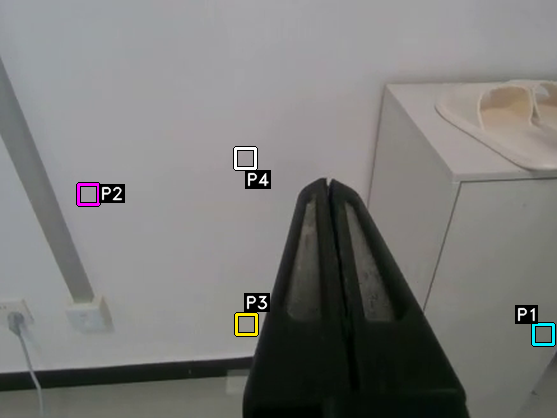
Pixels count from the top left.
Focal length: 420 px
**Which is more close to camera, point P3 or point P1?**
Point P1

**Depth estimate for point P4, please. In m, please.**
0.612 metres

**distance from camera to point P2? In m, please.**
0.620 metres

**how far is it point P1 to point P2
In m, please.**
0.675 metres

